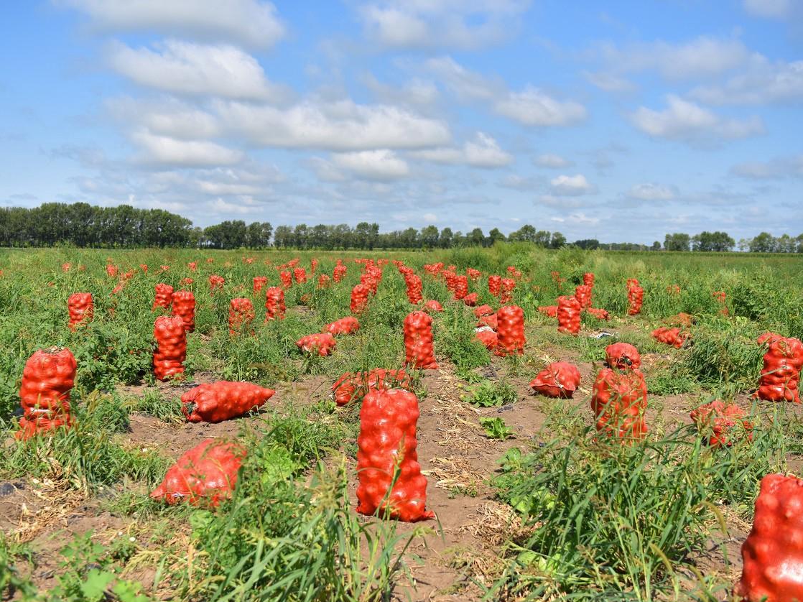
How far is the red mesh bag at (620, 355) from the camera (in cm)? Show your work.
Opposite edges: (605, 356), (640, 356)
Physical size: about 35.9 cm
Size in pixels = 640 - 605 = 35 px
Focal length: about 560 px
Distance = focal length * physical size / size in pixels = 560 * 35.9 / 35 = 574.4 cm
